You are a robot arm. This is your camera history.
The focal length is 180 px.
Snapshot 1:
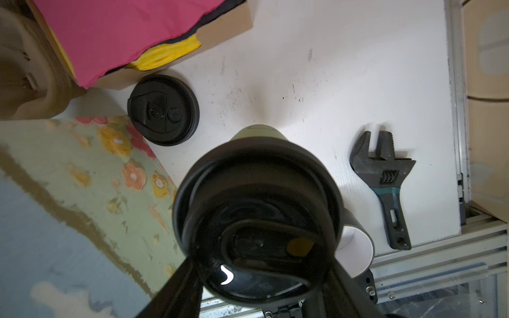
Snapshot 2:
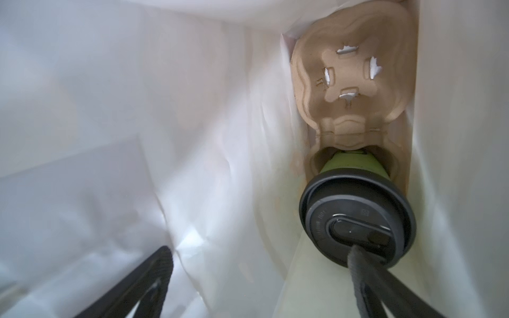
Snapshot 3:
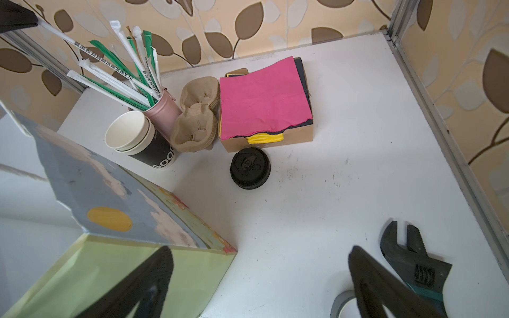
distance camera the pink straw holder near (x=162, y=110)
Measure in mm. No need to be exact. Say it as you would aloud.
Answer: Four hundred fourteen millimetres
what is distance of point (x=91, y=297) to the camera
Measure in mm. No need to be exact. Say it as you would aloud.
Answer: One hundred sixteen millimetres
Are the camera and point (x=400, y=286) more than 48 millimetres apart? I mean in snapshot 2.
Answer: Yes
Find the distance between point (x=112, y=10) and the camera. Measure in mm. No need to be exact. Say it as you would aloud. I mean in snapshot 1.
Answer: One hundred eighty-four millimetres
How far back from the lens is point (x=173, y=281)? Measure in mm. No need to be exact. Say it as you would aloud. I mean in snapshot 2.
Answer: One hundred eight millimetres
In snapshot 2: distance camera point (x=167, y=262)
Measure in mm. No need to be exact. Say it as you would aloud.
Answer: Eighty-eight millimetres
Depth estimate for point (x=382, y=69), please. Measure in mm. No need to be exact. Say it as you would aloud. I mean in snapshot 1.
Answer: Two hundred thirty-six millimetres
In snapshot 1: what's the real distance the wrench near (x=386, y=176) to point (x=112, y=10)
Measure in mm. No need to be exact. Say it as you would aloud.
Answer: Three hundred seventy-seven millimetres
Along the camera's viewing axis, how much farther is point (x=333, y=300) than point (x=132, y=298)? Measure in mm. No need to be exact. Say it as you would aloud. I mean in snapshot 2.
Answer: One hundred three millimetres
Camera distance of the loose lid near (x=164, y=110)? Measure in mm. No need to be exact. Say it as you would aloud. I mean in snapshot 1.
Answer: Two hundred twenty-nine millimetres
